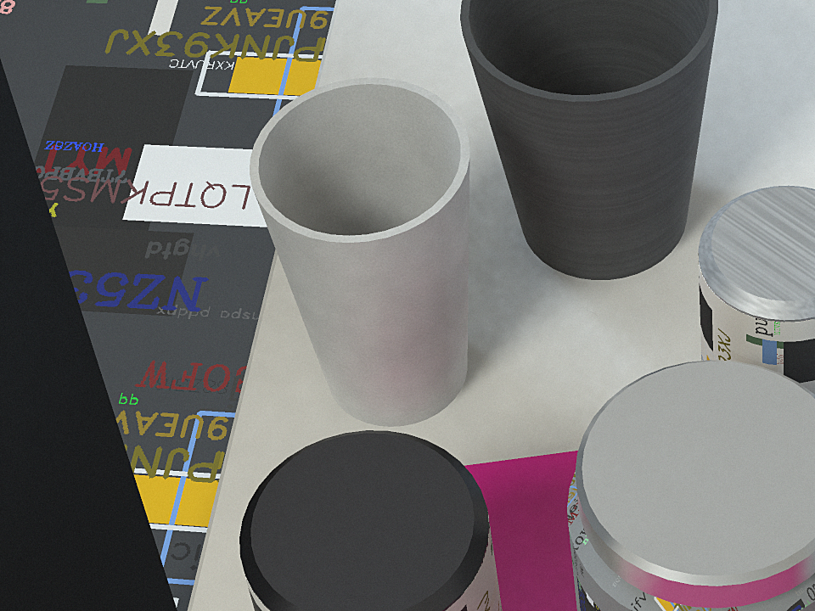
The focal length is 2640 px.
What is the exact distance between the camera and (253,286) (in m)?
1.801

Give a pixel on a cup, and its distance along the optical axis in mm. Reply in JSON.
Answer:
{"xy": [598, 149], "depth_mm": 897}

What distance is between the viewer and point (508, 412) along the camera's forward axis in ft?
3.061

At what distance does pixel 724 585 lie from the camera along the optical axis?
711 mm

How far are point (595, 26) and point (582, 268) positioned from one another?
0.088 metres

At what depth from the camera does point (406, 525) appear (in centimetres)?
77.1

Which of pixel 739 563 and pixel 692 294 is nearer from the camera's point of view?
pixel 739 563

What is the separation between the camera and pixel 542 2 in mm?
946

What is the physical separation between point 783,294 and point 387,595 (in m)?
0.147

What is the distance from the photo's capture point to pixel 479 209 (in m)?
0.995

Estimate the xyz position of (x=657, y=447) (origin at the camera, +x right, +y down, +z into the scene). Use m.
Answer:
(0.070, 0.040, 0.739)

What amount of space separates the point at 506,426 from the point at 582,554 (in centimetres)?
19.0

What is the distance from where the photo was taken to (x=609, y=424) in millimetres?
746

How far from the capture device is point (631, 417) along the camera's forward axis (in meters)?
0.747

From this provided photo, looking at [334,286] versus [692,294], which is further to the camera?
[692,294]

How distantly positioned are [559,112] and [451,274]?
0.214ft

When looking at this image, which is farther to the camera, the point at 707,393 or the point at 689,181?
the point at 689,181

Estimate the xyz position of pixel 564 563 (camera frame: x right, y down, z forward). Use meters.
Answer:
(0.053, 0.087, 0.888)
